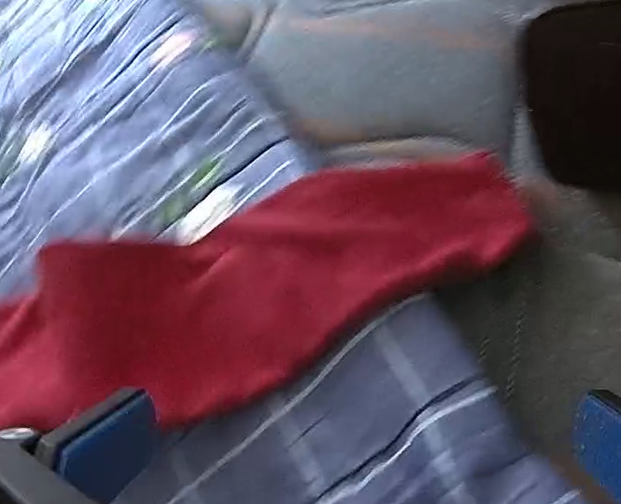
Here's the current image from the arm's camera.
Input: depth of the spot at pixel (214, 373)
Output: approximately 34.1 cm
Input: Say how far the spot at pixel (221, 347) is from the spot at pixel (121, 246).
Output: approximately 9.3 cm
Input: Estimate how far from the lens the spot at pixel (464, 120) is.
Output: approximately 41.4 cm
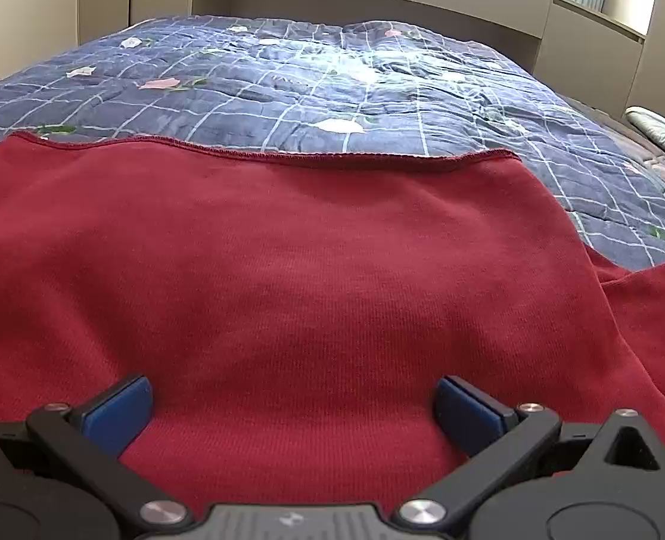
Input: depth of the spot at pixel (555, 53)
Output: approximately 140.2 cm
Input: Say how far the spot at pixel (525, 200) is from the spot at pixel (555, 53).
Output: approximately 160.6 cm
Input: Estimate how far from the lens the spot at pixel (112, 245) is.
Output: approximately 17.3 cm
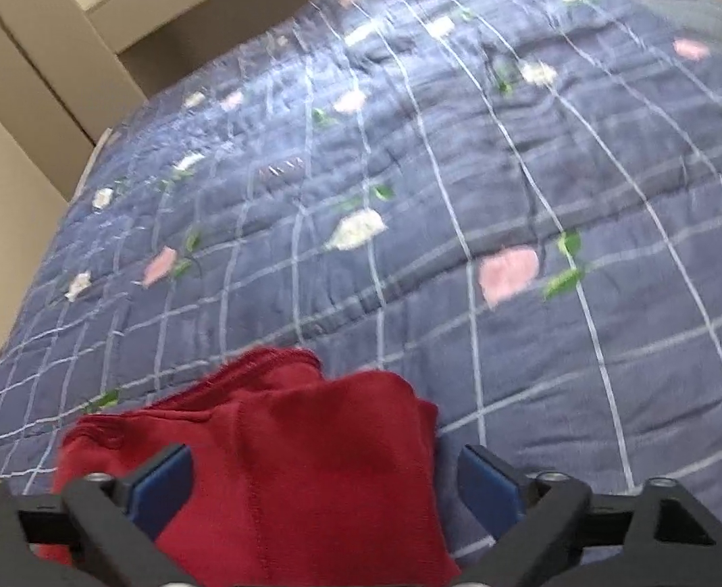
Input: depth of the spot at pixel (262, 130)
Output: approximately 64.1 cm
Input: Say how far the spot at pixel (262, 130) is from the spot at pixel (137, 180).
Output: approximately 23.5 cm
Input: Estimate how far from the lens the spot at pixel (672, 260) is.
Output: approximately 25.9 cm
